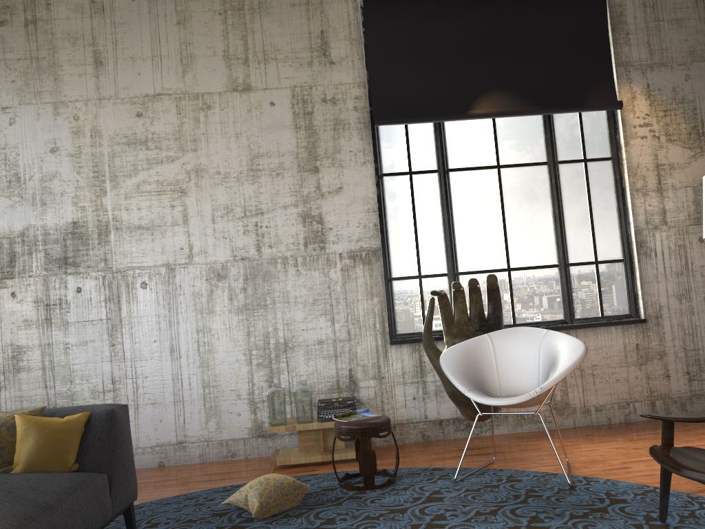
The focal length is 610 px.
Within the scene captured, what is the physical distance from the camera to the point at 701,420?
3.12 meters

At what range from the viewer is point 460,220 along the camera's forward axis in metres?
6.05

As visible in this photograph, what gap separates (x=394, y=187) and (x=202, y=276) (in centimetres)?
206

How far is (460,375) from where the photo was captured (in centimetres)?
446

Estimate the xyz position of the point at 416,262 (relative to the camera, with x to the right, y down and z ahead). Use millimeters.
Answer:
(626, -211, 6003)

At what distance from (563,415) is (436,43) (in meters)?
3.83

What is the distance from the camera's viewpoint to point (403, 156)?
607cm

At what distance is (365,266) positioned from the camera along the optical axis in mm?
5871

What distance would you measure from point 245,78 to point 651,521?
499 cm

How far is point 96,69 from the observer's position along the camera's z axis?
5.88 metres

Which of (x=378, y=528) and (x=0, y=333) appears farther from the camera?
(x=0, y=333)

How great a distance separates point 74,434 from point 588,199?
16.7 feet

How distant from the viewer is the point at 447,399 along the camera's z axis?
5819mm

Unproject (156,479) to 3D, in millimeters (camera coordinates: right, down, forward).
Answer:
(-1649, 1646, 5137)

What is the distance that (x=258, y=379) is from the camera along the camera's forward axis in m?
5.75

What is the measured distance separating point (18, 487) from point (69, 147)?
3994mm

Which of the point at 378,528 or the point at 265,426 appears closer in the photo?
the point at 378,528

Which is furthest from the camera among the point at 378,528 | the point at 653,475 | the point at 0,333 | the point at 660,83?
the point at 660,83

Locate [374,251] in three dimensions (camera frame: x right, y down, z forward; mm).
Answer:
(216, -319, 5885)

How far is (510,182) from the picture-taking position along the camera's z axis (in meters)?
6.10

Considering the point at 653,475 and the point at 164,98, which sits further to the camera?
the point at 164,98

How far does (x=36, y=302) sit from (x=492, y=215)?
445 cm

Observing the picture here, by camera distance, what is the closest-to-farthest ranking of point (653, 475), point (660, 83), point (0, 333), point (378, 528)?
1. point (378, 528)
2. point (653, 475)
3. point (0, 333)
4. point (660, 83)
